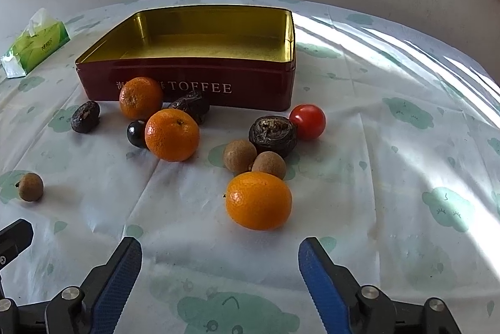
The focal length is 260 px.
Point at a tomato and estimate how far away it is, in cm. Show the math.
Location: (307, 121)
Edge pixels: (301, 104), (317, 138)
Apparent span = sqrt((317 - 301)**2 + (138 - 104)**2) = 38 px
Physical span ~ 3.0 cm
Distance = focal length * physical span / apparent span = 260 * 3.0 / 38 = 20.5 cm
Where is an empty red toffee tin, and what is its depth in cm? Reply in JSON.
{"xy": [255, 85], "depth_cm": 21.3}
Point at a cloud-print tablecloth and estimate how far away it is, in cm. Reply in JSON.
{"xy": [429, 148], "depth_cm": 19.3}
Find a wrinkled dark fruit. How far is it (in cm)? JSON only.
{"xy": [272, 136], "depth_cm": 18.2}
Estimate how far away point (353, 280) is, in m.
0.08
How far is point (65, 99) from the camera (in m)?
0.28
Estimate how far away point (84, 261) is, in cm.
15.1
